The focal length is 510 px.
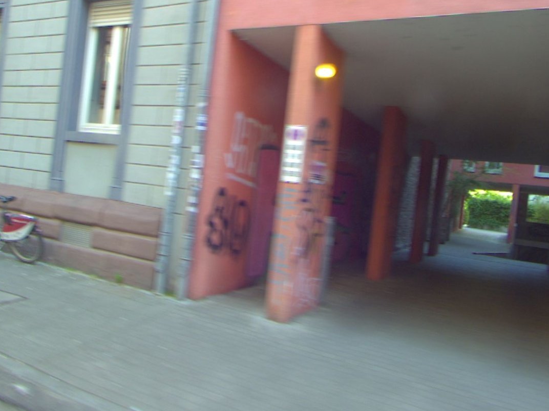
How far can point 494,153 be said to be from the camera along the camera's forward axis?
14.1 metres

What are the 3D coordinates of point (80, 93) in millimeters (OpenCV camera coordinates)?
(-2832, -1576, 7069)

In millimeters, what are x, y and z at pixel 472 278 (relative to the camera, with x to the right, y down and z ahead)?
(4279, 1543, 11627)

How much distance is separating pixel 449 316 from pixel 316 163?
117 inches

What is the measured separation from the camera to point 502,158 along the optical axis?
15.0m

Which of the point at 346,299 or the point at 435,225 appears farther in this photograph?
the point at 435,225

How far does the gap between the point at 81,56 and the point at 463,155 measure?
1167 cm

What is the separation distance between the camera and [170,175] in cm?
596

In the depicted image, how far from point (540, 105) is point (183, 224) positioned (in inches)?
224

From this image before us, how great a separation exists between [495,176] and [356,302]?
71.5 ft

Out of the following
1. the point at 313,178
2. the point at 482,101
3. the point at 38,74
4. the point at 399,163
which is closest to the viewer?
the point at 313,178

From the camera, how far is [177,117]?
600cm

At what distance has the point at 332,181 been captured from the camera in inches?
248

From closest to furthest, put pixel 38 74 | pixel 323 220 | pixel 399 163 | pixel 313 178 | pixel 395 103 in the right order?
1. pixel 313 178
2. pixel 323 220
3. pixel 38 74
4. pixel 395 103
5. pixel 399 163

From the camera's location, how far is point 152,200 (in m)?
6.24

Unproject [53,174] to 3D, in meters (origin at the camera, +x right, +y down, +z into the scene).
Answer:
(-3.19, -0.44, 6.99)

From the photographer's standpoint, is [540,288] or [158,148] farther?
[540,288]

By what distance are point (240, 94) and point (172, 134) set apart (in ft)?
3.18

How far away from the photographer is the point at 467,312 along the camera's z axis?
7536mm

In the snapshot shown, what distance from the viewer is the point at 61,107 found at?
6.97 meters

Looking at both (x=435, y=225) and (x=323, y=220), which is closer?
(x=323, y=220)

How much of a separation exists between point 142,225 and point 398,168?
543cm

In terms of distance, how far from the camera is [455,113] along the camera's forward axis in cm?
929
